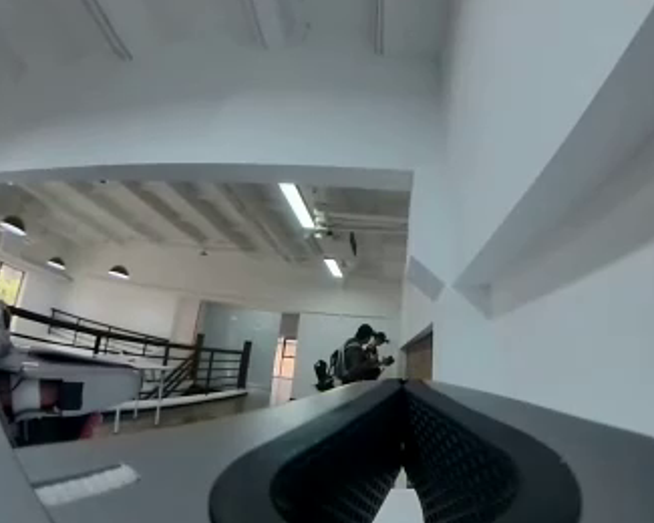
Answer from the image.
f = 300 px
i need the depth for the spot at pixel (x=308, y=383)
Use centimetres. 613.4 centimetres
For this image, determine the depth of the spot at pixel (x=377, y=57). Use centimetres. 172.9 centimetres
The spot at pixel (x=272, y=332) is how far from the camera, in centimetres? 652.5 centimetres
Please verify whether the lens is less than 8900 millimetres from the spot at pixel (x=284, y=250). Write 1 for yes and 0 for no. 1
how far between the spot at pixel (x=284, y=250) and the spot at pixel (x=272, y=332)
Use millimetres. 1791 millimetres
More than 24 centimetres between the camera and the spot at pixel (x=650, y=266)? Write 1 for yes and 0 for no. 1
